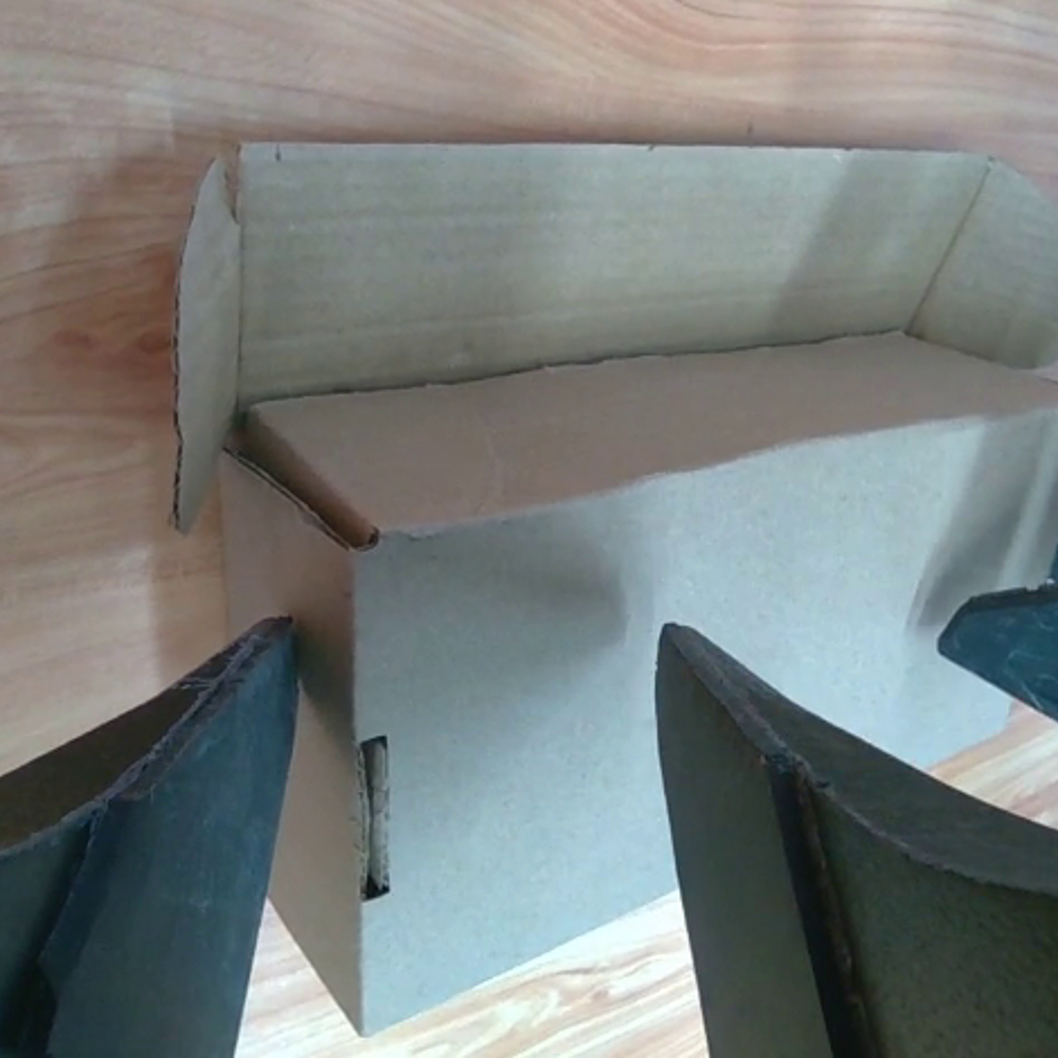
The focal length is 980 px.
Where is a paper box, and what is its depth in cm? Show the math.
Position in the image: (608, 392)
Edge pixels: (635, 147), (635, 906)
Size in the image = 906 − 147 = 759 px
Physical size ≈ 14.1 cm
Depth = focal length × physical size / size in the image = 980 × 14.1 / 759 = 18.2 cm
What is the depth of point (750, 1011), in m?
0.10
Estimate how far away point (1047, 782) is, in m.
0.40
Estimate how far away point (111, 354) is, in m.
0.15
